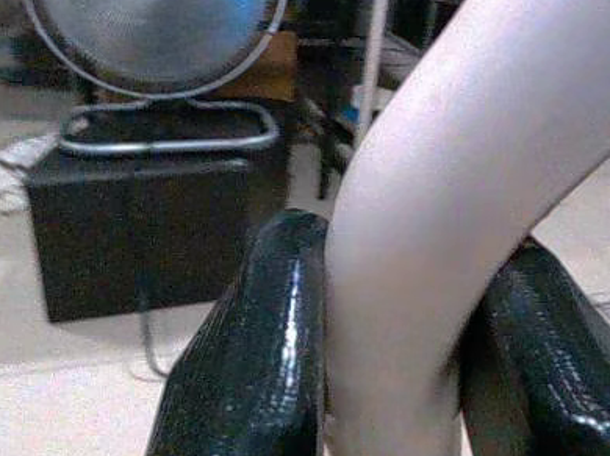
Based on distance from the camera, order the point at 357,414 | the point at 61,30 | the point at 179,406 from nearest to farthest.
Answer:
the point at 179,406 → the point at 357,414 → the point at 61,30

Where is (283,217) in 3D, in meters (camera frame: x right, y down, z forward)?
(-0.003, -0.001, 0.082)

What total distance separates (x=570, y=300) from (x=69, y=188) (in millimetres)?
978

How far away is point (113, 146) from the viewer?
1.01 m

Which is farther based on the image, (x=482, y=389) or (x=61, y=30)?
(x=61, y=30)

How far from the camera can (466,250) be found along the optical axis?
2.71 inches

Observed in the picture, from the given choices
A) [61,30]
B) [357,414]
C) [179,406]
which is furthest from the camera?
[61,30]

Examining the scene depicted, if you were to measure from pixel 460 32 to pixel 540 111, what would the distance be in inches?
0.49

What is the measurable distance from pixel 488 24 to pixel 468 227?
0.02 meters

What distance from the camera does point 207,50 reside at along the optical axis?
39.48 inches

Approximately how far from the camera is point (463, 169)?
0.07 metres

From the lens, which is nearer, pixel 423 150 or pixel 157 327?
pixel 423 150

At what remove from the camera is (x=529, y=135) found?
63mm

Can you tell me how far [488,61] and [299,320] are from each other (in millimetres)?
32

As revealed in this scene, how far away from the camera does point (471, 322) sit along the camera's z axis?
76 millimetres

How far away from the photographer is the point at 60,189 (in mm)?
963

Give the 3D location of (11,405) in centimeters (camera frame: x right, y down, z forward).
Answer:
(-41.6, 25.0, 94.7)

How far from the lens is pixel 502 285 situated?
0.232 feet

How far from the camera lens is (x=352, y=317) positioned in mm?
76

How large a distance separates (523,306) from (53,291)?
1.07 m

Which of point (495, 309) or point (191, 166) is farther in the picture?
point (191, 166)

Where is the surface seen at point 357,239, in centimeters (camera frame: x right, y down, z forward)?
(0.6, 0.1, 7.3)
